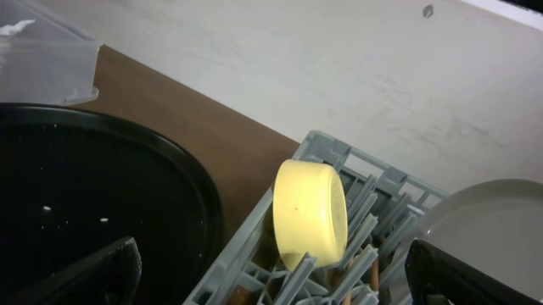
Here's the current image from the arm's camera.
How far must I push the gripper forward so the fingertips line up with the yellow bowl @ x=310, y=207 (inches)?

The yellow bowl @ x=310, y=207 is 5.1 inches ahead.

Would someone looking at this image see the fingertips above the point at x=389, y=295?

Yes.

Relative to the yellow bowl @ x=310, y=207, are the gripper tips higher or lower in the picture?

In the picture, the gripper tips appear lower than the yellow bowl @ x=310, y=207.

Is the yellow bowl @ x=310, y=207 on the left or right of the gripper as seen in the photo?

Right, I think.

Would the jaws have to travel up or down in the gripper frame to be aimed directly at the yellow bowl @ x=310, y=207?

Move down.

